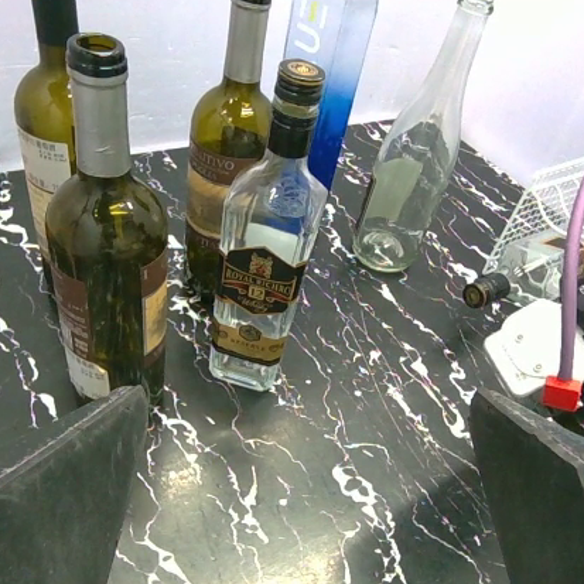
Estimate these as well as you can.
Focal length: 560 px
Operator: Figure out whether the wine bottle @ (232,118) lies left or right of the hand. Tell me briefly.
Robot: Measured against the claw, the wine bottle @ (232,118) lies left.
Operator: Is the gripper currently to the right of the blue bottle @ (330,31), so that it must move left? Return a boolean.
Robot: false
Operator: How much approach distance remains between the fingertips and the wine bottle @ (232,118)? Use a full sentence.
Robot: The forward distance from the fingertips along the gripper's pointing direction to the wine bottle @ (232,118) is 32.9 cm.
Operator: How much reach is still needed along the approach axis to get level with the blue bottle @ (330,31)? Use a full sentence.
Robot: The along-axis distance from the fingertips to the blue bottle @ (330,31) works out to 43.7 cm.
